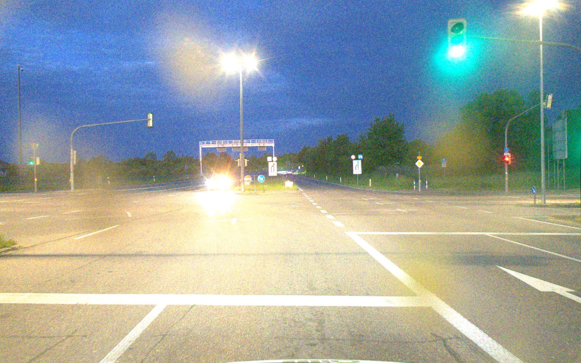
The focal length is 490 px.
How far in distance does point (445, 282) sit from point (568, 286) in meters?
1.68

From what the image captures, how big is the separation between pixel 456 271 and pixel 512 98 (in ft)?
178

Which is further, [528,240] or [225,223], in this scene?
[225,223]

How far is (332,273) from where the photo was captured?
785 cm

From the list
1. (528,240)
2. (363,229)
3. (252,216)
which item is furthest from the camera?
(252,216)

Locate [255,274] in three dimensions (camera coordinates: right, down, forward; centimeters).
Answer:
(-63, 146, 777)

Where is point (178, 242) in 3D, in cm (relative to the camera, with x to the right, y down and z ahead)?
(-276, 144, 1155)

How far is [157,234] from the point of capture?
13.0 meters

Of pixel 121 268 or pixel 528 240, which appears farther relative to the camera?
pixel 528 240

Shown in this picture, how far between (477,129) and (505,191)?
17.4m

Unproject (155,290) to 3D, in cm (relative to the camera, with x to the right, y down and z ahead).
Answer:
(-190, 146, 665)

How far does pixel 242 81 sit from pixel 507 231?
33057 mm

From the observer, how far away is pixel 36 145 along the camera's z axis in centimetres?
4102

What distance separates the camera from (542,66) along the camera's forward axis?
87.6 feet

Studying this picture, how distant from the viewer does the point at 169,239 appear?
469 inches

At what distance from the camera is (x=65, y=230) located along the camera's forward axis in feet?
45.1

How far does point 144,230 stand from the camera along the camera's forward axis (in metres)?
14.1

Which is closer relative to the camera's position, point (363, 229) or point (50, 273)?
point (50, 273)

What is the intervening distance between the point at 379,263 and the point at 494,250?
3.27 metres

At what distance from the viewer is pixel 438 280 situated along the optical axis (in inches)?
292

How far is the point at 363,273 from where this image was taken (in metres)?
7.82

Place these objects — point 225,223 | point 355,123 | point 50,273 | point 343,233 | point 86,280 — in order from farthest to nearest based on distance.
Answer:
point 355,123 > point 225,223 > point 343,233 > point 50,273 > point 86,280

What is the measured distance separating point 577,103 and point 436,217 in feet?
149
